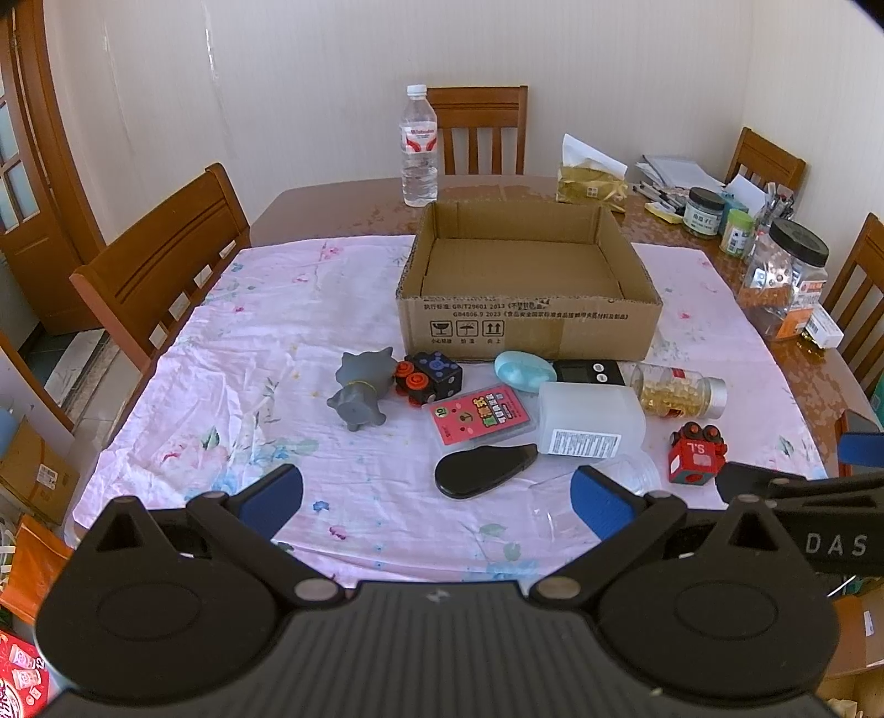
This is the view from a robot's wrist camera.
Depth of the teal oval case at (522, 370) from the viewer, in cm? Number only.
36.0
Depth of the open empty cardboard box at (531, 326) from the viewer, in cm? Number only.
37.3
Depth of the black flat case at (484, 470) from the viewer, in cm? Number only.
31.3
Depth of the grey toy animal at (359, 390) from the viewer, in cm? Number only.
33.4
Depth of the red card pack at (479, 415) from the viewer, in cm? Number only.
35.3
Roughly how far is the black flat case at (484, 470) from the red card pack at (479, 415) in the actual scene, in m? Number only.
0.056
